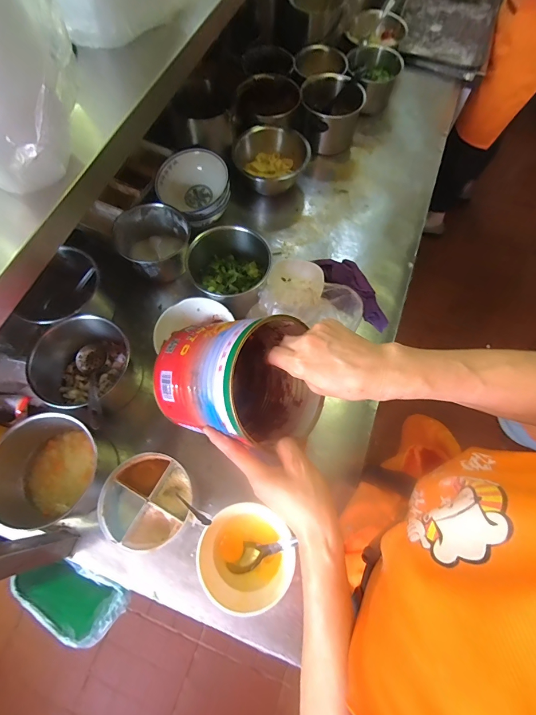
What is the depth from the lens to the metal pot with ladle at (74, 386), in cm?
57.2
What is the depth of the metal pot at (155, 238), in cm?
69.9
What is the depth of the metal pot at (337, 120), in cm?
83.9
